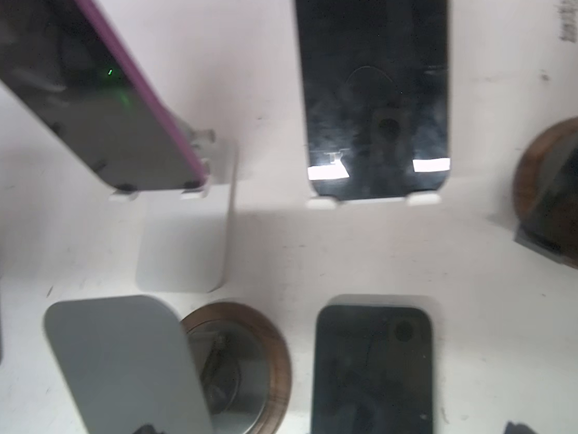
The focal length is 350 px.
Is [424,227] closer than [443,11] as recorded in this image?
No

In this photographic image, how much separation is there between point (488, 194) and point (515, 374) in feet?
0.34

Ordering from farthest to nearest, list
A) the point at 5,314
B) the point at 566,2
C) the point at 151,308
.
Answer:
the point at 5,314, the point at 566,2, the point at 151,308

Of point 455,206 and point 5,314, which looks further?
point 5,314

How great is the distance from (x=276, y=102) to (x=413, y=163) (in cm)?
14.5

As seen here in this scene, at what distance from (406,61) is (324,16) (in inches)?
1.71

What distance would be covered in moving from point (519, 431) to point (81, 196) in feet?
1.09

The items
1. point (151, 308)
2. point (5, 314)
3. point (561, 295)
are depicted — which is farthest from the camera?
point (5, 314)

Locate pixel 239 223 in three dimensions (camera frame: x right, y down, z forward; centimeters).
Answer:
(-3.4, 0.6, 26.2)

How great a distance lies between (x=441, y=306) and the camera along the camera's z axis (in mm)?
201

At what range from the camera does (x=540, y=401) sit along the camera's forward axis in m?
0.17

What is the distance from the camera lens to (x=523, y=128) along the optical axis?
8.55 inches

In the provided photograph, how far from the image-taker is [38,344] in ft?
0.93

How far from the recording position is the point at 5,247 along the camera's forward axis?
0.32m

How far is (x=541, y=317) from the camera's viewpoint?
0.18 m

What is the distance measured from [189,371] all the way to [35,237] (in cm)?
23.6

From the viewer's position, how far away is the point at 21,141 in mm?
355

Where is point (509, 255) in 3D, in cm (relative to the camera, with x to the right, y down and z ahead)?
(13.6, 2.2, 19.7)

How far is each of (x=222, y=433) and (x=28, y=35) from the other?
0.687ft

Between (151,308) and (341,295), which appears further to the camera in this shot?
(341,295)

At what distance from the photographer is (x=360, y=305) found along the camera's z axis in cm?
20.7

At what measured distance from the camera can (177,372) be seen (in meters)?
0.15

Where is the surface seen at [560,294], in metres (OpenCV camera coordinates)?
(0.159, 0.042, 0.182)
